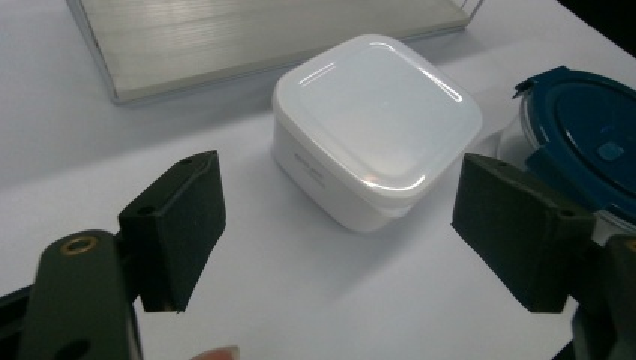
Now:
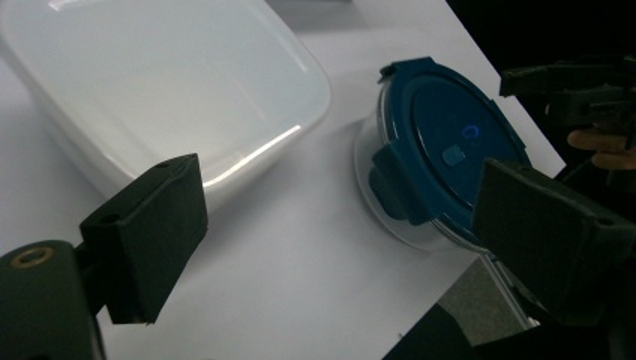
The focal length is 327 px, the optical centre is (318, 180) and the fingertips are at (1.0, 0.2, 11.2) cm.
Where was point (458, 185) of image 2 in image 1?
[621, 177]
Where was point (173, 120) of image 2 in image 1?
[374, 145]
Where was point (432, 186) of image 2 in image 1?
[593, 181]
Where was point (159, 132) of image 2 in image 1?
[368, 153]
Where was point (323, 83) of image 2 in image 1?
[474, 106]
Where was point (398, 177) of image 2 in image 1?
[555, 176]
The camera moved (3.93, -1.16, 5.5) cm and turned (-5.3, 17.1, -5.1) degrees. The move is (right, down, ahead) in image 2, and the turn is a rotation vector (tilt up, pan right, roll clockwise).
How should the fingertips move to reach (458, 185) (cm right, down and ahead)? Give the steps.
In image 1: (621, 177)
Lens distortion: small, but there's too little parallax to triangulate reliably
Estimated depth ≈ 19.8 cm
Right of the camera = (x − centre x) × depth ÷ focal length = (458 − 318) × 19.8 ÷ 327 = 8.5 cm
Down from the camera = (y − centre y) × depth ÷ focal length = (185 − 180) × 19.8 ÷ 327 = 0.3 cm
From the fingertips = (right, down, depth) − fingertips = (8.5, 0.3, 19.8) − (1.0, 0.2, 11.2) = (7.5, 0.1, 8.6) cm
Would closing now pinch that exact spot? no
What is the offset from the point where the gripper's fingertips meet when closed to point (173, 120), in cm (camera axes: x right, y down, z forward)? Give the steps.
In image 1: (374, 145)
Lens distortion: small
Without the rotation = (374, 145) rotated by (5.3, -17.1, 5.1) degrees = (280, 115)
Disparity in x = 280 − 173 = 107 px
Pixels from centre = 280 − 318 = -38 px
Depth = (focal length × move right − pixels from centre × move ahead) ÷ disparity = (327 × 3.93 − (-38) × 5.5) ÷ 107 = (1285.11 − (-209)) ÷ 107 = 1494.11 ÷ 107 = 14.0 cm
Right of the camera = (x − centre x) × depth ÷ focal length = (173 − 318) × 14.0 ÷ 327 = -6.2 cm
Down from the camera = (y − centre y) × depth ÷ focal length = (120 − 180) × 14.0 ÷ 327 = -2.6 cm
From the fingertips = (right, down, depth) − fingertips = (-6.2, -2.6, 14.0) − (1.0, 0.2, 11.2) = (-7.2, -2.8, 2.8) cm
Would closing now pinch that exact spot? no
